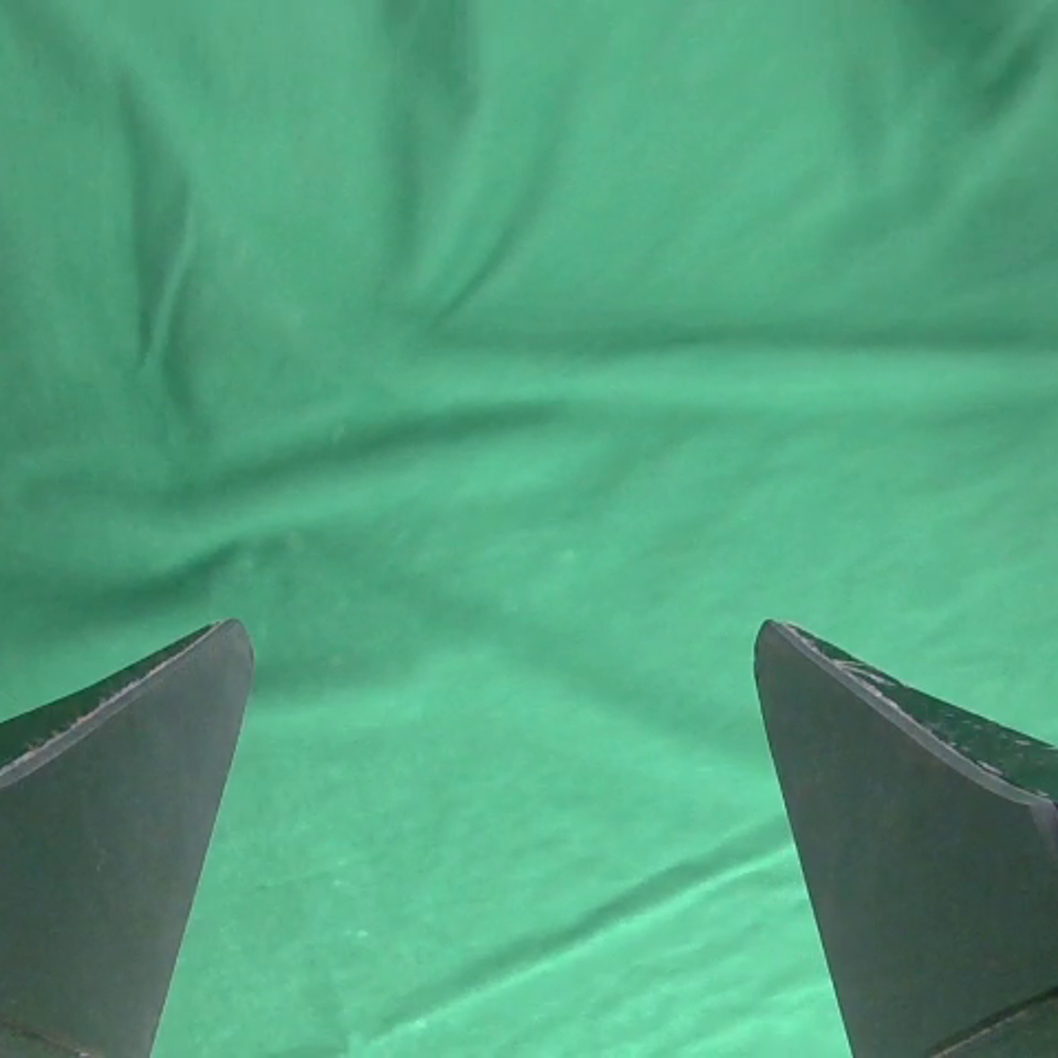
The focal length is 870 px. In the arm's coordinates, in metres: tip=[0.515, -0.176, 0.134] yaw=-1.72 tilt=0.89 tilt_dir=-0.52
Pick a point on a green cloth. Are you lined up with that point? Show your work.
Green cloth: pixel (499, 351)
Spot straight below the gripper: (346, 574)
Offset right in the image ≈ 0.049 m
Offset up in the image ≈ 0.067 m
Image right, in the arm's axes = (cos(yaw), sin(yaw)) = (cos(-1.72), sin(-1.72)) = (-0.149, -0.989)
Image up, in the arm's axes = (-sin(yaw), cos(yaw)) = (0.989, -0.149)
Move = offset right × image right + offset up × image up = 0.049 × (-0.149, -0.989) + 0.067 × (0.989, -0.149) = (0.059, -0.058) m
Target = tip + move = (0.515, -0.176) + (0.059, -0.058) = (0.574, -0.234) m
Length of the move = √(0.059² + (-0.058)²) = 0.083 m
Lined up (within 0.02 m)? 0.083 ≥ 0.02, so no
